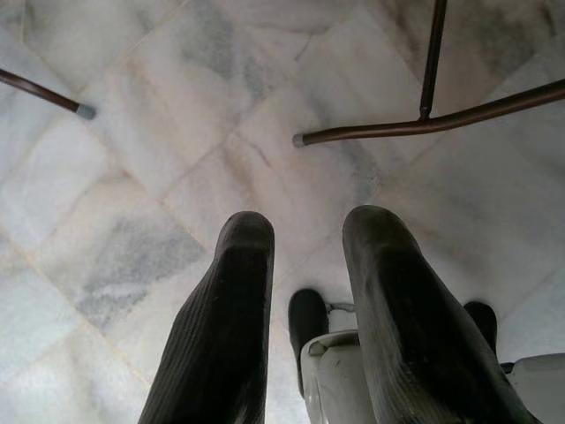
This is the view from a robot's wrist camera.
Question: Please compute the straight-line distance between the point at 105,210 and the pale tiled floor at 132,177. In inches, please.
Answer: That's roughly 3.2 in.

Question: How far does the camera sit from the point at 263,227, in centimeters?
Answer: That's 10.1 cm.

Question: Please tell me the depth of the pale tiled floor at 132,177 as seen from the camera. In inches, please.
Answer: 27.2 in from the camera.

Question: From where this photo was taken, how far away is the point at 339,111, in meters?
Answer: Its depth is about 0.695 m.

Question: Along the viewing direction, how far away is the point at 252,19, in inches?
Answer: Depth: 28.3 in.

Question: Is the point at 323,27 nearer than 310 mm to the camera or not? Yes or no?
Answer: no

